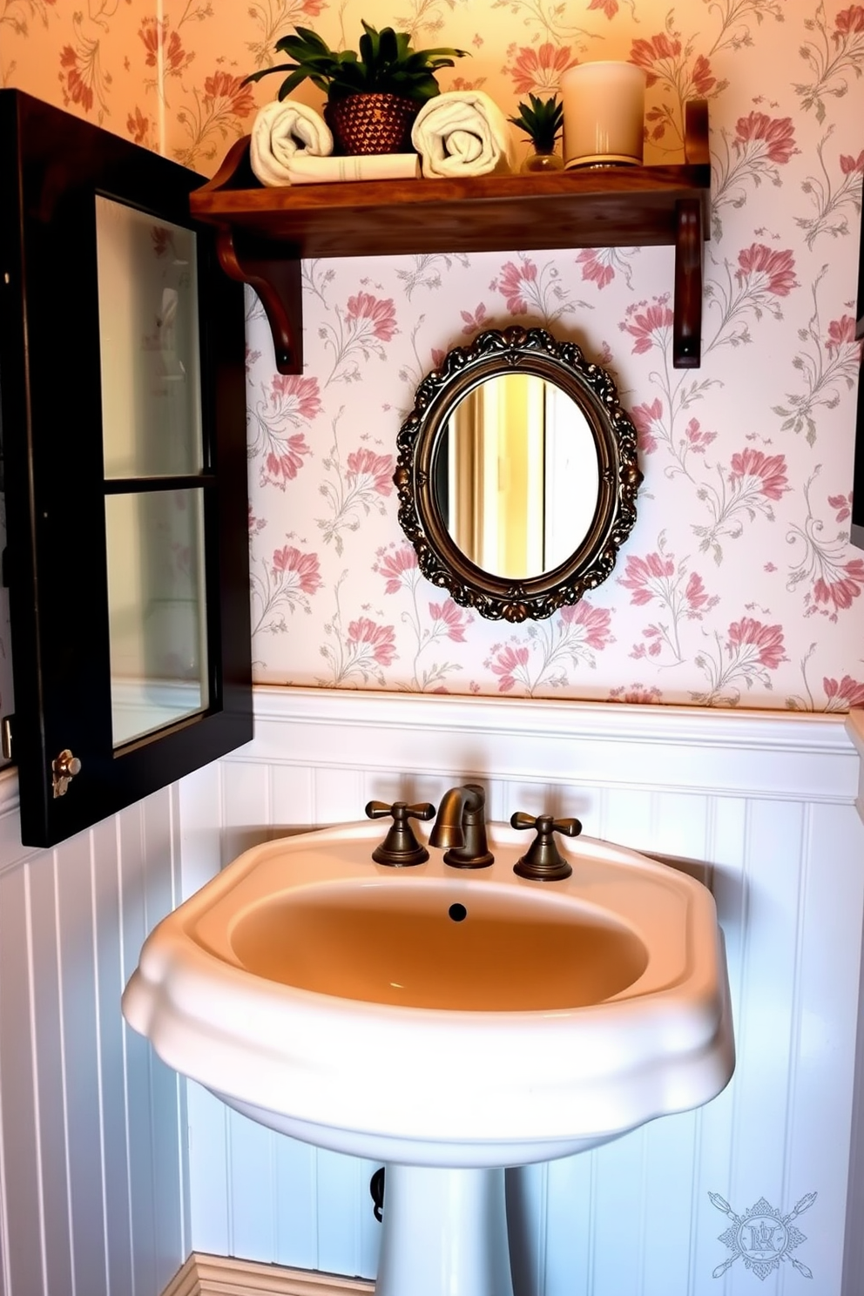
At what distance from the camera does the wooden wall shelf appear? I need it in meters.
1.93 metres

How long is the copper textured planter in reality? I need it in meters.
0.09 metres

Could you tell me how long the cabinet glass pane at 148,344 is in the real world? I need it in meters.
0.28 metres

